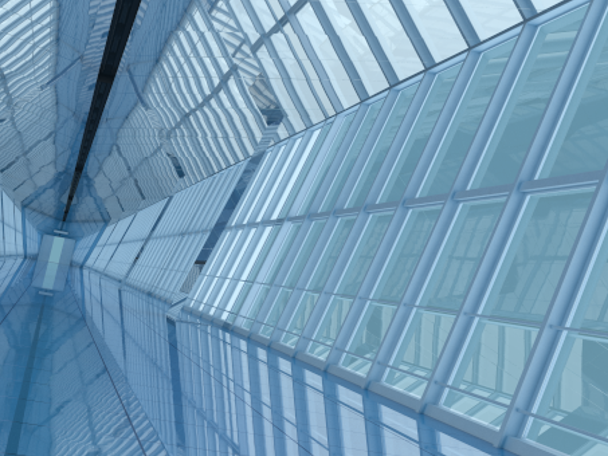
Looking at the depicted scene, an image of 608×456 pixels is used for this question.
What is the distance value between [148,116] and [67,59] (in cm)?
565

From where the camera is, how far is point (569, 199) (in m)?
32.9

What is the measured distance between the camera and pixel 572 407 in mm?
32276

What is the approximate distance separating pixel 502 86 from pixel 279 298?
69.0 ft

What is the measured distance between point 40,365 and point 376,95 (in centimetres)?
1202

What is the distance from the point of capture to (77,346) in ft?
39.0

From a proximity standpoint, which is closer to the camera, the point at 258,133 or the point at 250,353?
the point at 250,353

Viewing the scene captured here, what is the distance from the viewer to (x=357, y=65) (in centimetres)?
1697

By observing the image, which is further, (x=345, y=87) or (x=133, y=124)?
(x=133, y=124)

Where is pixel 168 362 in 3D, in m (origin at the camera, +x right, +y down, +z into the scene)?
(-1.31, 1.24, 11.88)

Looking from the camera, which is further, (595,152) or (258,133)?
(595,152)

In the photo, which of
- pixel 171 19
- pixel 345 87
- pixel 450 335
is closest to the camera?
pixel 450 335

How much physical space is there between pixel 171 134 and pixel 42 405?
816 inches

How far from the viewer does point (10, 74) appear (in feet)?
71.9

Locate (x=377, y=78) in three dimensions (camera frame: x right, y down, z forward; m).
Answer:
(1.18, -2.39, 18.40)

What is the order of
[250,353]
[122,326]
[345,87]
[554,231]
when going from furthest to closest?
[554,231] → [345,87] → [122,326] → [250,353]

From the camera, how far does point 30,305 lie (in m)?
18.7

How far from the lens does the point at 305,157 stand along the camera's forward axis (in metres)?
23.8

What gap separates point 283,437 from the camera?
7.46 metres

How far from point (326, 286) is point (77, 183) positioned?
33134mm

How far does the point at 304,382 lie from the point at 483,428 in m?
3.05

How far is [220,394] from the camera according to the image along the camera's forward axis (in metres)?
9.51

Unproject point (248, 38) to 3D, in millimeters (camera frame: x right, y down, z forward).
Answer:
(-725, -2423, 14627)
